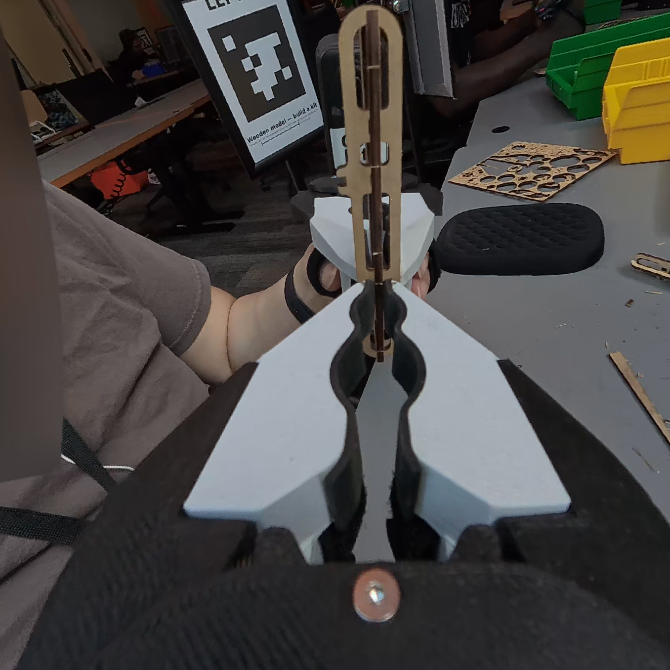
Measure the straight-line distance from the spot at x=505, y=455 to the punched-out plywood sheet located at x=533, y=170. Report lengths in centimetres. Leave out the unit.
61.7
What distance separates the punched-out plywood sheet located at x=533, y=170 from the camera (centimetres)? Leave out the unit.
55.5
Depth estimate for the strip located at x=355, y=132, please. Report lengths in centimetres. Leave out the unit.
12.5
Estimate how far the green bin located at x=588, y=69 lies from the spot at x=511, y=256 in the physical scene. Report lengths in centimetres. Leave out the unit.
47.7
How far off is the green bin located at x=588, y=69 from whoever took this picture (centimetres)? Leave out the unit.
60.0
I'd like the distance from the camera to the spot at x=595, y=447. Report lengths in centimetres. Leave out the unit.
6.9
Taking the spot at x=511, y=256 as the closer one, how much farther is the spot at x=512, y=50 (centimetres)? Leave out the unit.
49.4
